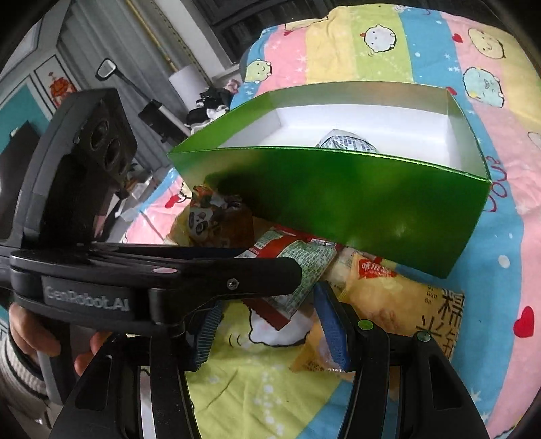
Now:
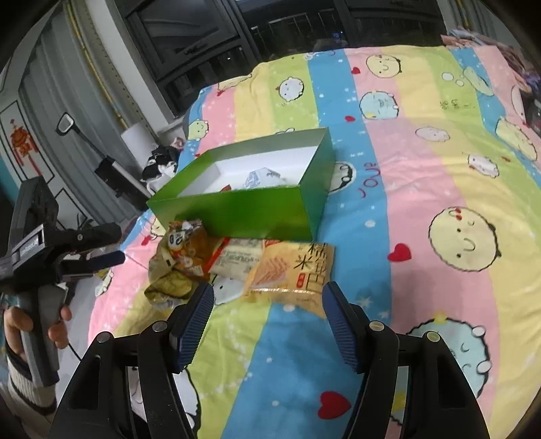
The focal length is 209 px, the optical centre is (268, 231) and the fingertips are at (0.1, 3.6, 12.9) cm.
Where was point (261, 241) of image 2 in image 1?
[348, 252]
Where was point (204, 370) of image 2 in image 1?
[214, 433]
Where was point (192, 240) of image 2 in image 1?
[225, 225]
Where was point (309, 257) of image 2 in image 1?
[438, 325]
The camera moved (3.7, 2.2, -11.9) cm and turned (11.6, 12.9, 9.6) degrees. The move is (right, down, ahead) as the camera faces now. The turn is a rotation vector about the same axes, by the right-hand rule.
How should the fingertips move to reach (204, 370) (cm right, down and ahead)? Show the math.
Same point in image 1: (214, 433)
Lens distortion: too large to triangulate
Depth by eye ~ 17.1 cm
Right of the camera ~ -6.6 cm
Down from the camera ~ 14.2 cm
Offset = (right, down, depth) - fingertips = (-6.6, 14.2, 17.1) - (0.1, 3.6, 12.9) = (-6.7, 10.6, 4.2) cm
If I closed now, would that point be between the fingertips? no
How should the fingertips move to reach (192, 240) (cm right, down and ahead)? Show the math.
Same point in image 1: (225, 225)
Lens distortion: small
With the camera's turn undone = (225, 225) rotated by (-11.6, -12.9, -9.6) degrees = (175, 281)
Shift in y = 281 - 240 = 41 px
Pixels from centre = 281 - 231 = 50 px
Depth = (focal length * move down - pixels from centre * move ahead) / shift = (209 * 2.2 - 50 * (-11.9)) / 41 = (459.8 - (-595)) / 41 = 1054.8 / 41 = 25.7 cm
Right of the camera ~ -9.7 cm
Down from the camera ~ 1.2 cm
Offset = (right, down, depth) - fingertips = (-9.7, 1.2, 25.7) - (0.1, 3.6, 12.9) = (-9.8, -2.4, 12.8) cm
If I closed now, would that point be between the fingertips? no
